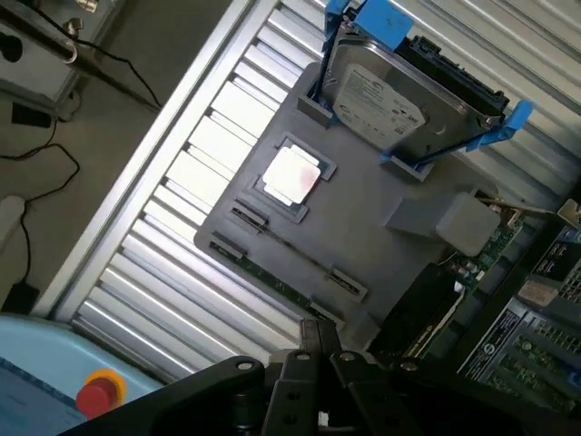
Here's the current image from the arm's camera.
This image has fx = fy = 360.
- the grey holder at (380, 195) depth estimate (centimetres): 33.6
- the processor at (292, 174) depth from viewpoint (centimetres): 32.2
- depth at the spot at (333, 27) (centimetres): 19.7
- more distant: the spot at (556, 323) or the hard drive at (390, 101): spot at (556, 323)
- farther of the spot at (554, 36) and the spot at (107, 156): spot at (107, 156)
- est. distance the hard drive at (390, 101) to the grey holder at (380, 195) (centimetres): 12.2
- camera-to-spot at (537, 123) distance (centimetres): 33.8
